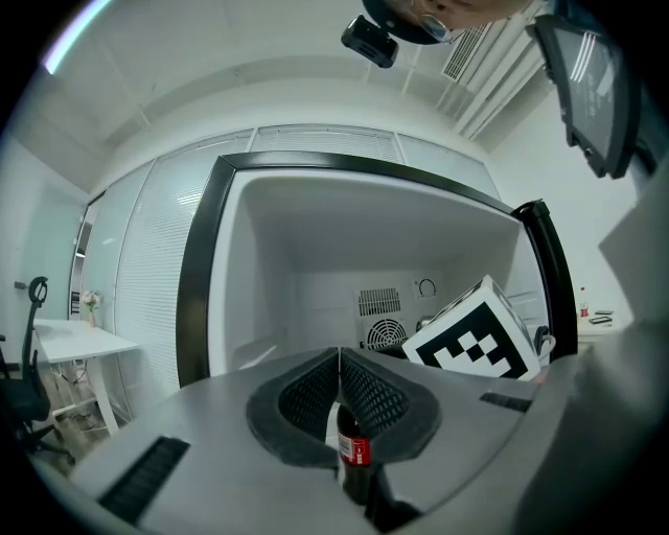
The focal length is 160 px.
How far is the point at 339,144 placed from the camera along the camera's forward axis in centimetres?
95.4

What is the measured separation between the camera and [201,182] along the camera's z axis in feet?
2.516

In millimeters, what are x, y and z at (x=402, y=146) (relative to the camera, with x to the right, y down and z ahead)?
(517, -986, 1034)

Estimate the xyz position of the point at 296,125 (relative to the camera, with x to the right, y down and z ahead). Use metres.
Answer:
(-0.334, -1.120, 0.961)

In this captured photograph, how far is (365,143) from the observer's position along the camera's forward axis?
98.8 cm

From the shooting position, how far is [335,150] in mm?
934

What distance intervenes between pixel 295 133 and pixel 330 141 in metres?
0.285

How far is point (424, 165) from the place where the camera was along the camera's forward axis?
1011 mm

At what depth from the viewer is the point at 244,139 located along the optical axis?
878 millimetres

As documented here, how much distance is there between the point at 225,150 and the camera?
33.07 inches

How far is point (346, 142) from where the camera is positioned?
0.968 metres
